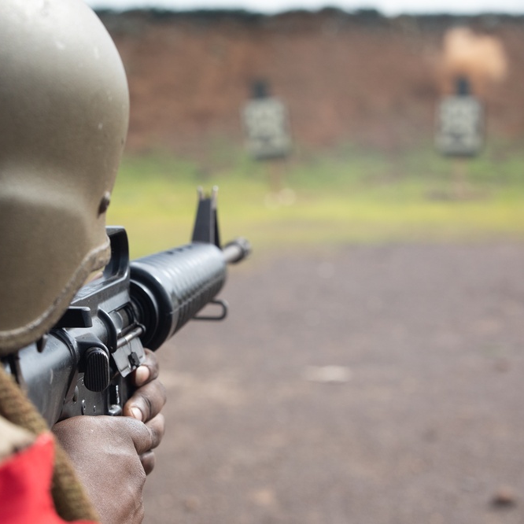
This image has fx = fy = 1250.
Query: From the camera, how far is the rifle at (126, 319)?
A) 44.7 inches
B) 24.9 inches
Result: A) 44.7 inches
